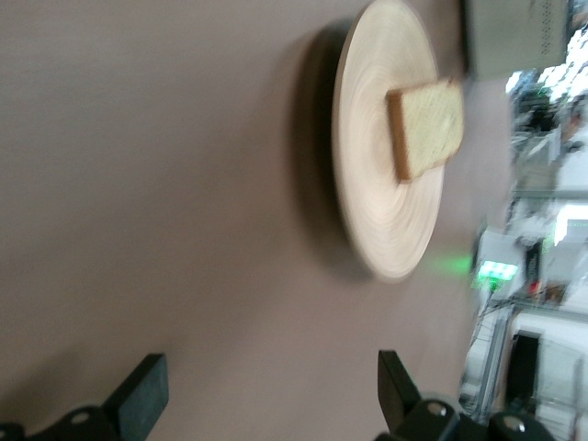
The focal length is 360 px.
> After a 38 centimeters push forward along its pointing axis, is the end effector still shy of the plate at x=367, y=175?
Nope
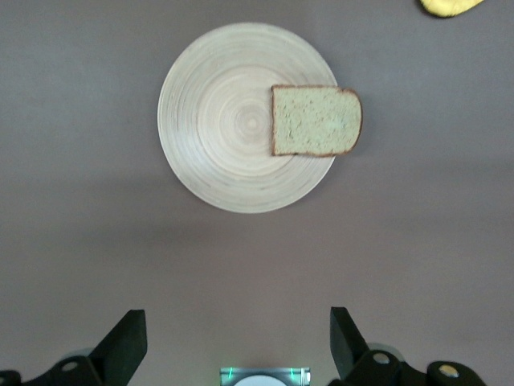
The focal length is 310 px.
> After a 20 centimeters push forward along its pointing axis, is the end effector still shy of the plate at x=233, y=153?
Yep
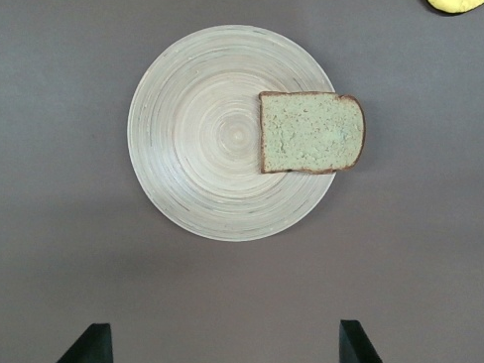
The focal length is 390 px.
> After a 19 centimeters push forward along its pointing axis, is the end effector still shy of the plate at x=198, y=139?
Yep
